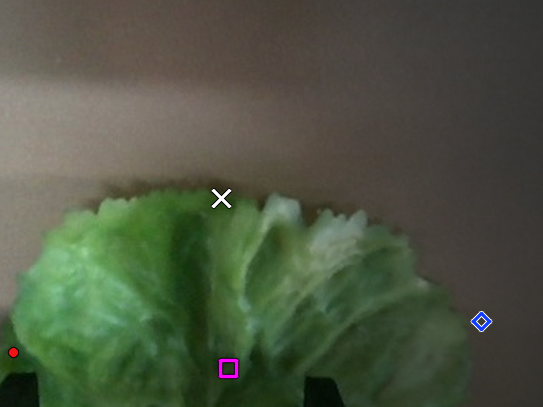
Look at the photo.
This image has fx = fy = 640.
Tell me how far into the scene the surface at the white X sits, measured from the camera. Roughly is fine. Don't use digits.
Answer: fifteen centimetres
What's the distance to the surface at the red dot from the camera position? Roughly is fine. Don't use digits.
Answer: sixteen centimetres
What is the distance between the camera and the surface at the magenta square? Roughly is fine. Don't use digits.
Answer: fifteen centimetres
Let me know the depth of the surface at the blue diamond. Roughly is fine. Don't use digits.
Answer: seventeen centimetres
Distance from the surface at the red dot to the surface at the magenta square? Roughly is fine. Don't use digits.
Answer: five centimetres
